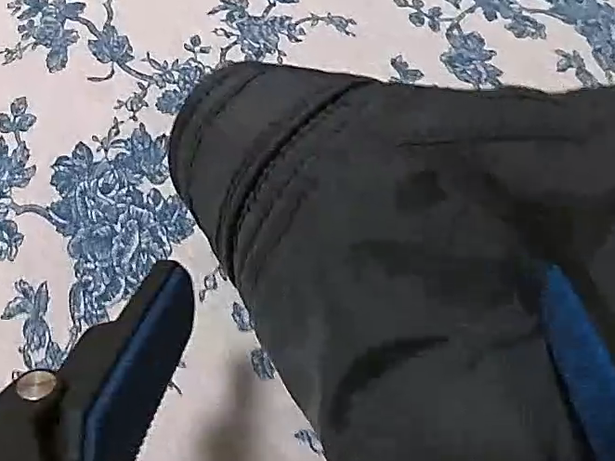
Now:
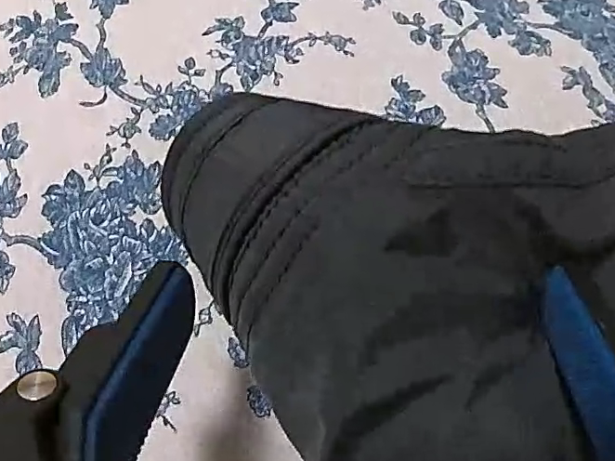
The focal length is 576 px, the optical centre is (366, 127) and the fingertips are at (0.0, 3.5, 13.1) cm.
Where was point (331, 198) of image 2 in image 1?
[327, 160]
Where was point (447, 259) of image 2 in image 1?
[441, 221]
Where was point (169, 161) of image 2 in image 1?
[174, 131]
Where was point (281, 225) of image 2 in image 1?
[279, 186]
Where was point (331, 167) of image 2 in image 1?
[327, 129]
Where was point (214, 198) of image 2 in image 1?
[220, 166]
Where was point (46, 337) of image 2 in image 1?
[54, 304]
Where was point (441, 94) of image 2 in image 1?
[439, 74]
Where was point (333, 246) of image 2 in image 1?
[328, 209]
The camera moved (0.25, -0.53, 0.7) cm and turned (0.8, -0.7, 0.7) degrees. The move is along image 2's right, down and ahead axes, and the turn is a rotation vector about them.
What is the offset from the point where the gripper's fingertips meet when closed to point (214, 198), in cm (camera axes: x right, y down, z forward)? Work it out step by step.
Same point in image 1: (220, 166)
Lens distortion: small
With the camera's turn undone = (220, 166) rotated by (-0.8, 0.7, -0.7) degrees = (228, 176)
Parallax in y = 176 - 198 = -22 px
Pixels from centre = 176 - 127 = 49 px
Depth = (focal length * move down - pixels from centre * move ahead) / parallax = (576 * (-0.53) - 49 * 0.7) / (-22) = (-305.28 - 34.3) / (-22) = -339.58 / (-22) = 15.4 cm
Right of the camera ≈ -4.2 cm
Down from the camera ≈ 2.0 cm
Offset = (right, down, depth) - fingertips = (-4.2, 2.0, 15.4) - (0.0, 3.5, 13.1) = (-4.2, -1.5, 2.3) cm
If I closed now, would that point be between the fingertips? no
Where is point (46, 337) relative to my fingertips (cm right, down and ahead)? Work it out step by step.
Same point in image 1: (54, 304)
Lens distortion: too large to triangulate
Estimated depth ≈ 13.6 cm
Right of the camera ≈ -9.0 cm
Down from the camera ≈ 5.9 cm
Offset = (right, down, depth) - fingertips = (-9.0, 5.9, 13.6) - (0.0, 3.5, 13.1) = (-9.0, 2.4, 0.5) cm
If I closed now, would that point be between the fingertips? no
